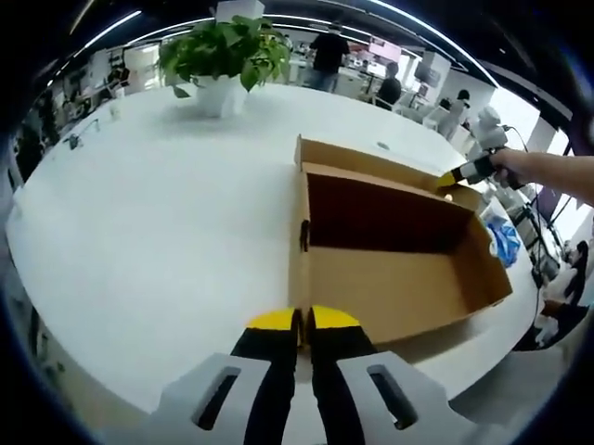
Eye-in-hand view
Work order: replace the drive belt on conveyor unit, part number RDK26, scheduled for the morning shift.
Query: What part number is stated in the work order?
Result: RDK26
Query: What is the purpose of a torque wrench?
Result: A torque wrench is used to tighten a fastener to a specified torque.
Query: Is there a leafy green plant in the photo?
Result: Yes, there is.
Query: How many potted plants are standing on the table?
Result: One potted plant.
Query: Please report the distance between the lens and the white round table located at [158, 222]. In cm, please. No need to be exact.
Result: 22 cm
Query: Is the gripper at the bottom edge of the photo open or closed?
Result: The gripper is closed, or very nearly so.
